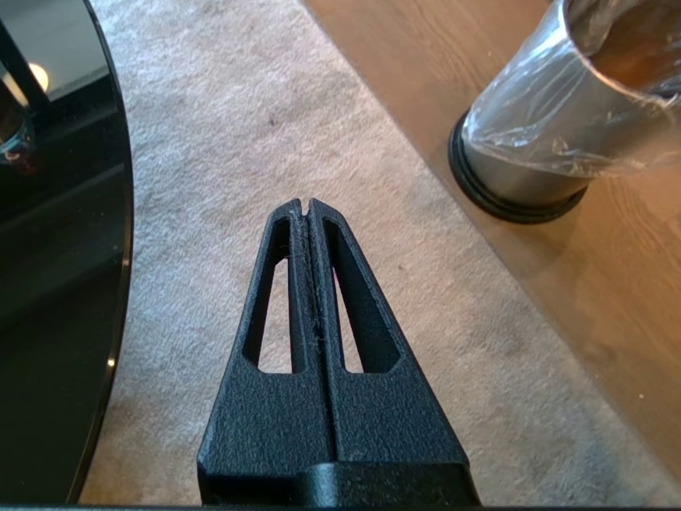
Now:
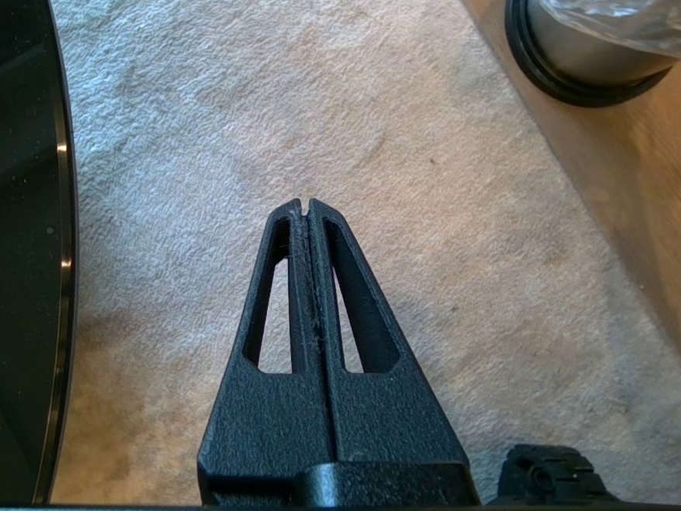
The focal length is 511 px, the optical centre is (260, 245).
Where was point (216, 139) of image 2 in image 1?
[217, 250]
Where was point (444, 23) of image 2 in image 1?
[401, 161]
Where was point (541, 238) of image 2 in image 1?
[500, 332]
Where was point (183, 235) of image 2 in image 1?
[186, 331]
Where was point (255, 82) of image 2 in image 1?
[250, 205]
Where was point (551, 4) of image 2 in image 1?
[470, 138]
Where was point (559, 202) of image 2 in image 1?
[512, 301]
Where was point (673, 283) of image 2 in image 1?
[624, 372]
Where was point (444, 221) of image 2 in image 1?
[415, 318]
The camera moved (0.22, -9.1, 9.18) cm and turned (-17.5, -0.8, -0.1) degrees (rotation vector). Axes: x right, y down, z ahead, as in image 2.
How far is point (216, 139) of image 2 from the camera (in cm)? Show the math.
Same point in image 1: (217, 250)
Lens distortion: small
With the camera's turn undone = (217, 250) rotated by (17.5, 0.8, 0.1) degrees = (223, 89)
Parallax in y = 89 - 139 = -50 px
Pixels from centre = 89 - 245 = -156 px
Depth = (focal length * move down - pixels from centre * move ahead) / parallax = (511 * (-9.1) - (-156) * 9.18) / (-50) = (-4650.1 - (-1432.08)) / (-50) = -3218.02 / (-50) = 64.4 cm
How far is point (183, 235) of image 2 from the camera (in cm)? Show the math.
Same point in image 1: (186, 331)
Lens distortion: small
With the camera's turn undone = (186, 331) rotated by (17.5, 0.8, 0.1) degrees = (194, 174)
Parallax in y = 174 - 235 = -61 px
Pixels from centre = 174 - 245 = -71 px
Depth = (focal length * move down - pixels from centre * move ahead) / parallax = (511 * (-9.1) - (-71) * 9.18) / (-61) = (-4650.1 - (-651.78)) / (-61) = -3998.32 / (-61) = 65.5 cm
